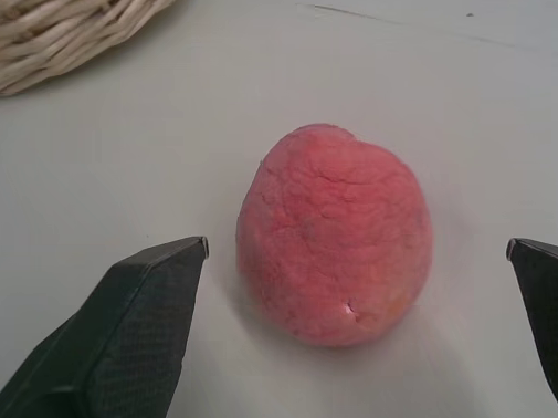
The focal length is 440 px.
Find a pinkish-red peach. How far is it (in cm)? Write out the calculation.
Pixel: (336, 238)
Opposite edges: (290, 332), (379, 147)
Span in the image = √((379 − 290)² + (332 − 147)²) = 205 px
Actual span ≈ 5.9 cm
Depth = focal length × actual span / span in the image = 440 × 5.9 / 205 = 12.7 cm
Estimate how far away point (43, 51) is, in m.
0.199
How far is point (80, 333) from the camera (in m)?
0.060
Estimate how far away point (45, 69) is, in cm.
20.6
